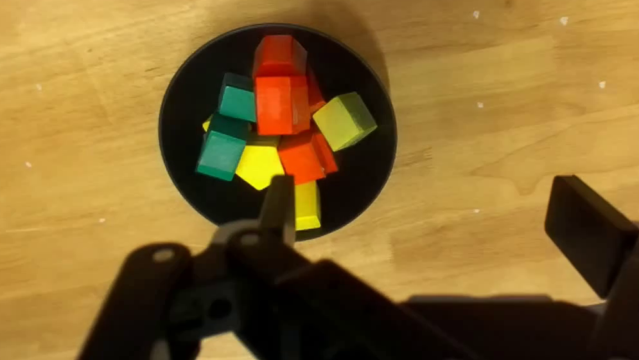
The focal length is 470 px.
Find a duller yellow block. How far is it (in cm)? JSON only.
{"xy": [341, 125], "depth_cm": 35.7}
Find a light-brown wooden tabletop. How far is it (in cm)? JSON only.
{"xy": [43, 240], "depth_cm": 44.1}
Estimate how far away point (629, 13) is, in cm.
37.9
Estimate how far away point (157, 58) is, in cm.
37.6
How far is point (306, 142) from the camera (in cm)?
36.3
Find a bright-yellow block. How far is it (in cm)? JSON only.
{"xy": [259, 165], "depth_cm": 36.6}
